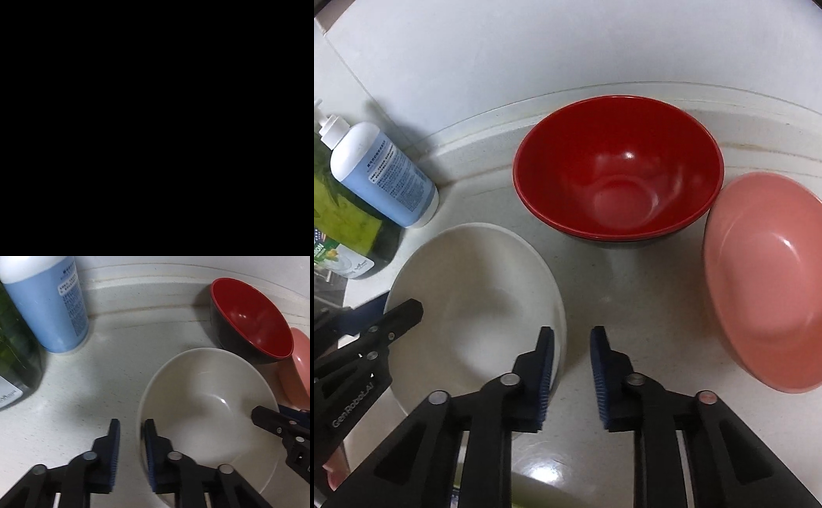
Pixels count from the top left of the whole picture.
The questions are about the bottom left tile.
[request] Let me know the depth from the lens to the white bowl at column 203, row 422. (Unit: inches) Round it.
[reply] 6
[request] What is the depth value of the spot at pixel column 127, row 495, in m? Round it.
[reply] 0.12
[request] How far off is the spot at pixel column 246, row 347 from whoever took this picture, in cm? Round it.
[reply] 14
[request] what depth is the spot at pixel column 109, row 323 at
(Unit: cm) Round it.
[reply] 19
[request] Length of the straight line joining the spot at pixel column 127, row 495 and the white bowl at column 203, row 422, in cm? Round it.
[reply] 10
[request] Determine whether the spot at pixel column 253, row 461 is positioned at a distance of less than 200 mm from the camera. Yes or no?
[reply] yes
